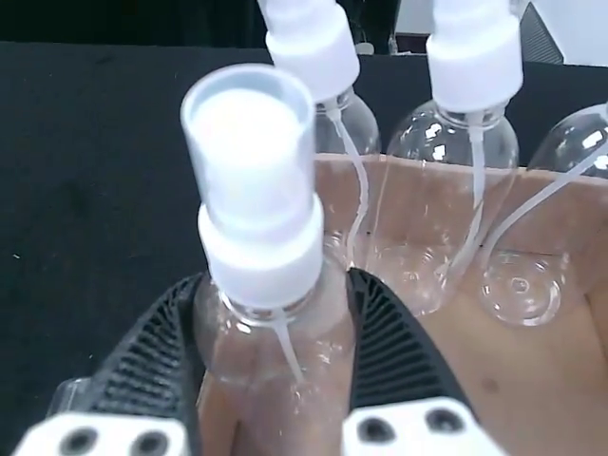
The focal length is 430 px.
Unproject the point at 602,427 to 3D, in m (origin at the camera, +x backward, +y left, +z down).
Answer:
(-0.163, -0.116, 0.078)

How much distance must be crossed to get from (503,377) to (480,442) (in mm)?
119

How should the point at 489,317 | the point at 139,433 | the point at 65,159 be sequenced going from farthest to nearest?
the point at 65,159, the point at 489,317, the point at 139,433

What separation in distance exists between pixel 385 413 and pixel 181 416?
0.124 feet

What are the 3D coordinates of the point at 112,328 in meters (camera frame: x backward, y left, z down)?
(-0.192, 0.082, 0.047)

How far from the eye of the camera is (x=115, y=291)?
7.96 inches

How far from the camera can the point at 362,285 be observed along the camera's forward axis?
0.119 metres

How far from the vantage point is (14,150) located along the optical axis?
0.836 ft

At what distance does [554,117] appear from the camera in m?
0.271

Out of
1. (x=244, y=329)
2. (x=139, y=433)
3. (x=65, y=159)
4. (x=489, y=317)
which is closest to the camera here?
(x=139, y=433)

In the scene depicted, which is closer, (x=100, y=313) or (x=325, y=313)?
(x=325, y=313)

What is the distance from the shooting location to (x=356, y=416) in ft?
0.256

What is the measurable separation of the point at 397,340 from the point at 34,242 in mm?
197

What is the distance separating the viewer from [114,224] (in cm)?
22.4

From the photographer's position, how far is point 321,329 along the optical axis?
111 millimetres

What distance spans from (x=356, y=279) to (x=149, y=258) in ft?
0.417

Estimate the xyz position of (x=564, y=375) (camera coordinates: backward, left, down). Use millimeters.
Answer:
(-175, -108, 62)

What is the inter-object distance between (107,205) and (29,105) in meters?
0.107

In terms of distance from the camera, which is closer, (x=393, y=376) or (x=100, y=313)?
(x=393, y=376)

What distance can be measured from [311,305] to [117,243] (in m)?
0.145

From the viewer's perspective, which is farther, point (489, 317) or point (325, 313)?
point (489, 317)

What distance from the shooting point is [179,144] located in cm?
25.5

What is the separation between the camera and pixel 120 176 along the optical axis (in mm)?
242
